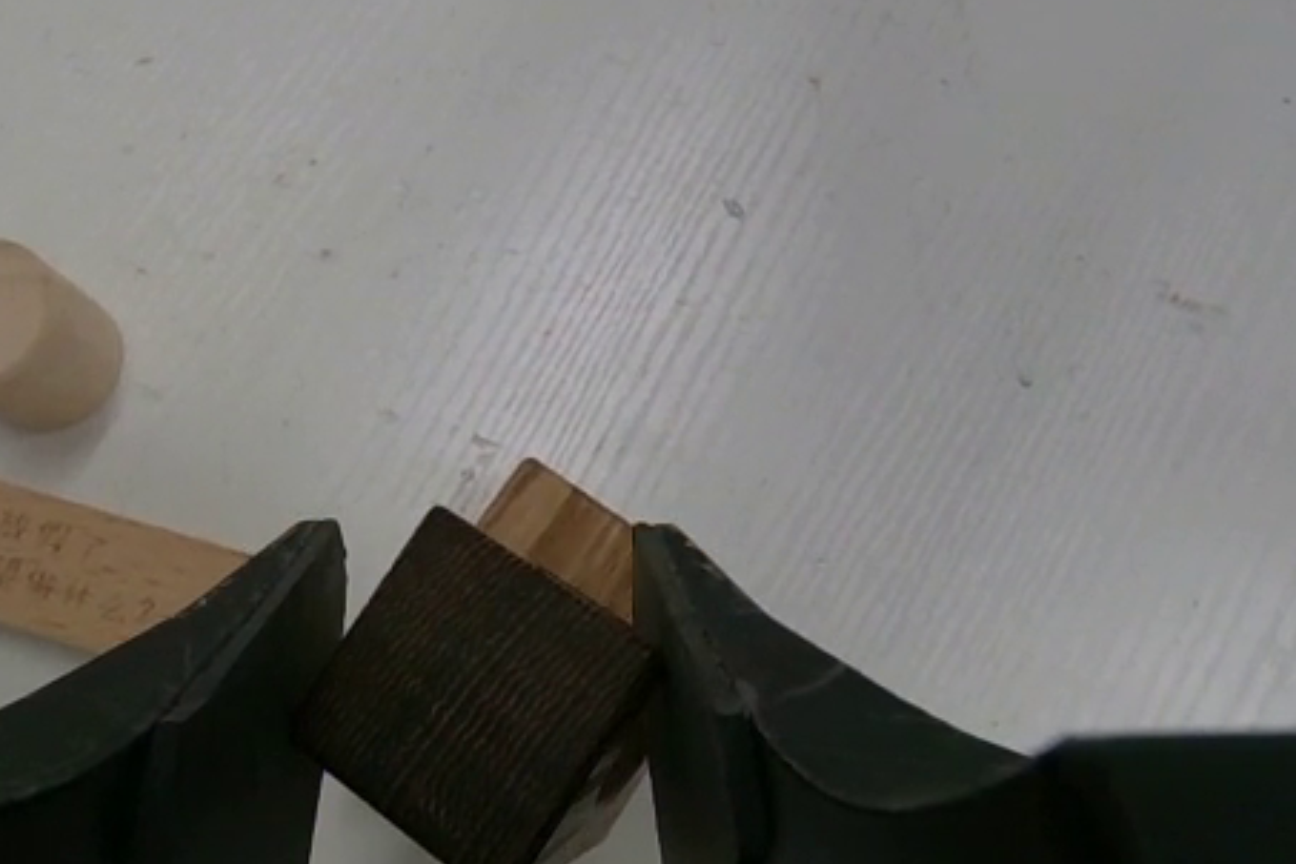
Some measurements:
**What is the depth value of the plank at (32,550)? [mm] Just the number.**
202

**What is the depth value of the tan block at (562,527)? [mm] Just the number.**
177

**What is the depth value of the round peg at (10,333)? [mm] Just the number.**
196

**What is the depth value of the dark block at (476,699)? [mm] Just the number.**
115

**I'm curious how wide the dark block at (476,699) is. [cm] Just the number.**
3.0

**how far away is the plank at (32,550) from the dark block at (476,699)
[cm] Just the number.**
12.2

